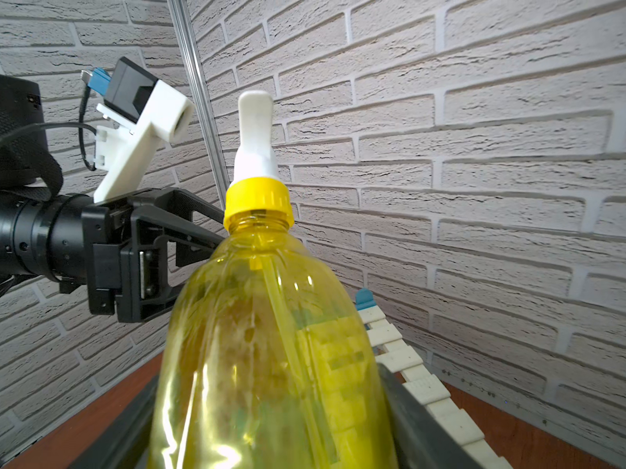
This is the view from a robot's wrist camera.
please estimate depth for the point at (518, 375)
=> 511 mm
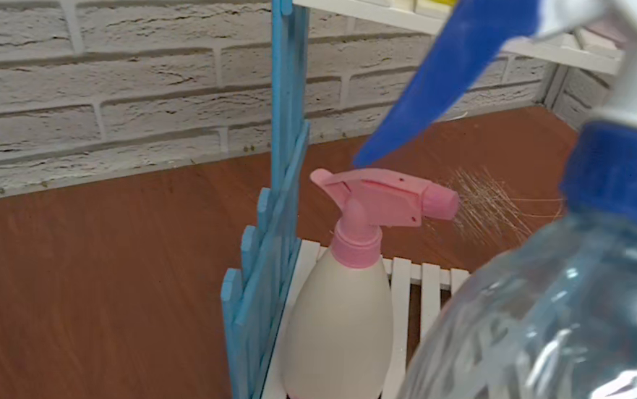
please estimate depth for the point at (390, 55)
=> 702 mm
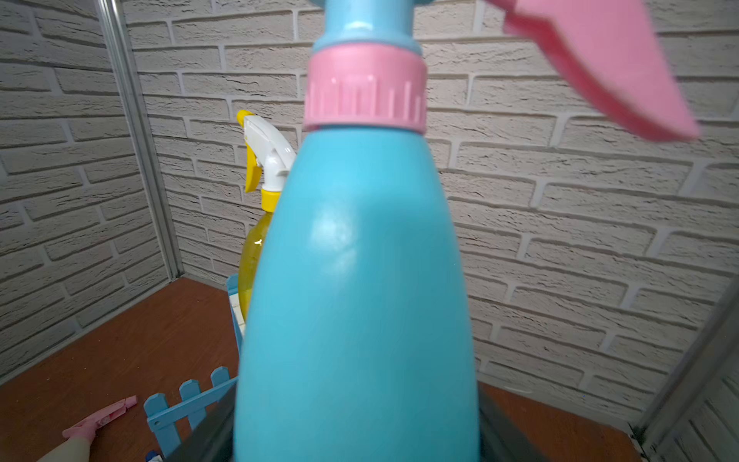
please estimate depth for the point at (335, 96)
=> 64 mm
